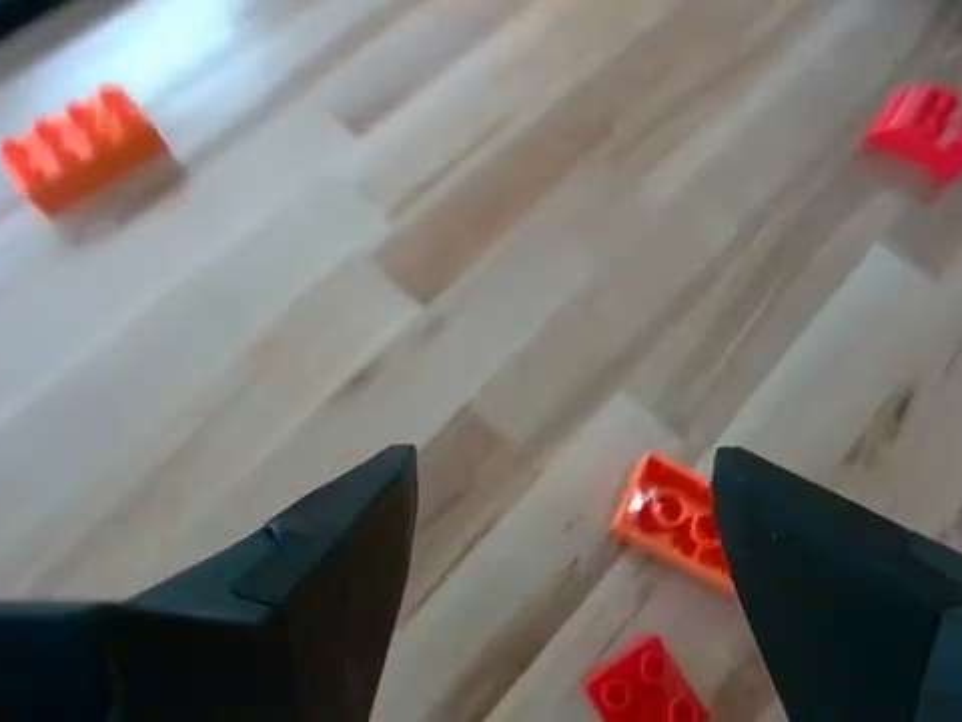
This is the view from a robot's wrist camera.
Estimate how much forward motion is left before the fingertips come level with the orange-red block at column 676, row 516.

Roughly 110 mm.

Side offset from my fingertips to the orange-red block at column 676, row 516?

That's 48 mm to the right.

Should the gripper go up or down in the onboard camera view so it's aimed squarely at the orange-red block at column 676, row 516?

Looks like down.

